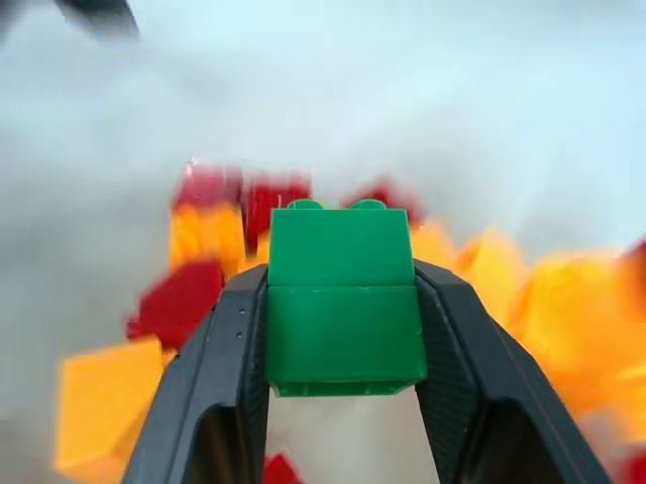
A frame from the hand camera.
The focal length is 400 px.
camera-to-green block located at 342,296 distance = 8 cm
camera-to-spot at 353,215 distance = 9 cm
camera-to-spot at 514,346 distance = 7 cm
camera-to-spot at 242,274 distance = 9 cm
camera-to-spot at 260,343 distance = 7 cm
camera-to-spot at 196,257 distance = 15 cm
